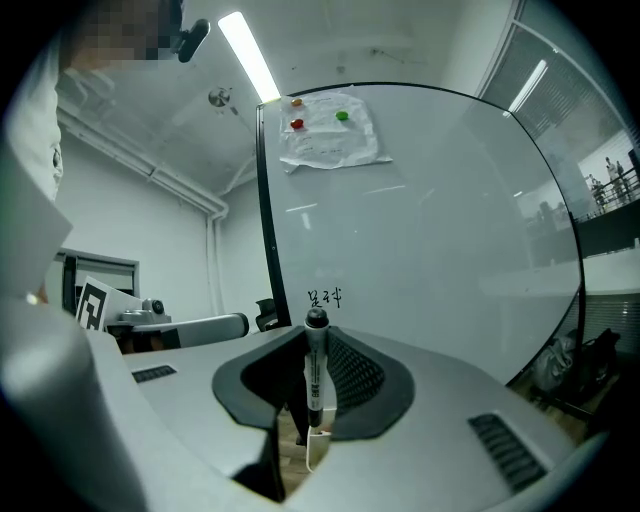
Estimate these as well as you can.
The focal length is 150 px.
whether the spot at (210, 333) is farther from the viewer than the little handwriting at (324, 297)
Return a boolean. false
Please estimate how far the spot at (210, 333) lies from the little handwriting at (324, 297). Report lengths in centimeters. 15.1 centimeters
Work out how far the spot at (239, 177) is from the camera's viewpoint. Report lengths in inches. 96.0 inches
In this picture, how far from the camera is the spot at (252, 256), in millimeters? 2356 millimeters
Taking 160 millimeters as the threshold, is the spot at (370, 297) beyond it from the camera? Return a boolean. true
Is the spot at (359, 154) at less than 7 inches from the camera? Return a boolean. false
